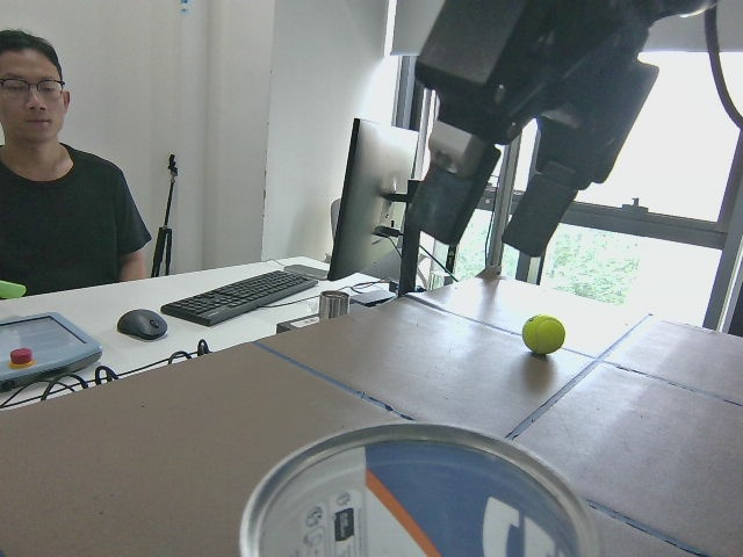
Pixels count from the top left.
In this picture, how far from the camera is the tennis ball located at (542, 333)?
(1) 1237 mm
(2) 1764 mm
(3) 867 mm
(3)
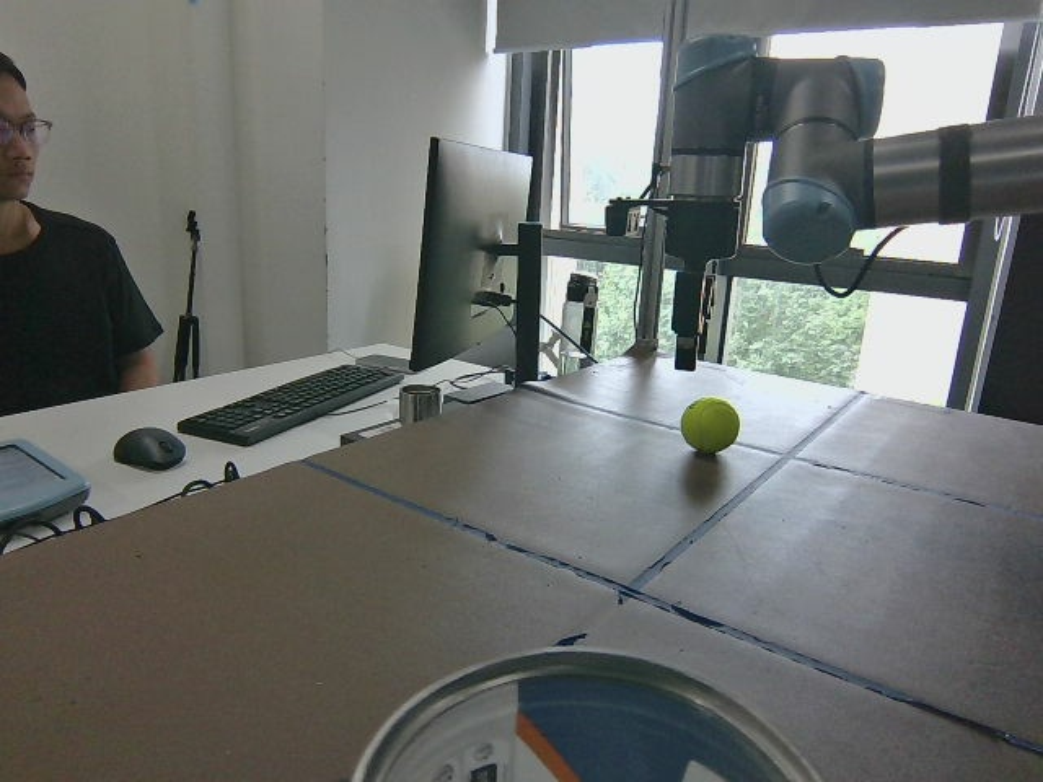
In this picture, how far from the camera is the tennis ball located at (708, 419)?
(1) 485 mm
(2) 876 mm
(2)
